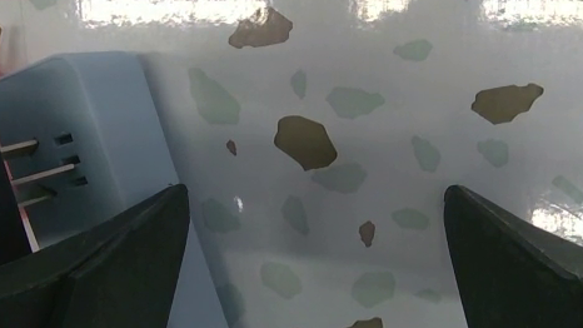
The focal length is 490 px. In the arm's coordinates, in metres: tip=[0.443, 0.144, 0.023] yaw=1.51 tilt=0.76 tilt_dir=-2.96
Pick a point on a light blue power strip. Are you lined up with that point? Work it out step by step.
Light blue power strip: pixel (85, 105)
Going straight down, the gripper lands at: (322, 189)
Offset right in the picture ≈ -0.060 m
Offset up in the picture ≈ 0.028 m
Picture right, in the arm's axes = (cos(yaw), sin(yaw)) = (cos(1.51), sin(1.51)) = (0.061, 0.998)
Picture up, in the arm's axes = (-sin(yaw), cos(yaw)) = (-0.998, 0.061)
Move = offset right * picture right + offset up * picture up = -0.060 * (0.061, 0.998) + 0.028 * (-0.998, 0.061) = (-0.032, -0.058) m
Goal = tip + move = (0.443, 0.144) + (-0.032, -0.058) = (0.411, 0.086) m
Length of the move = sqrt((-0.032)^2 + (-0.058)^2) = 0.066 m
Lined up (within 0.02 m)? 0.066 >= 0.02, so no
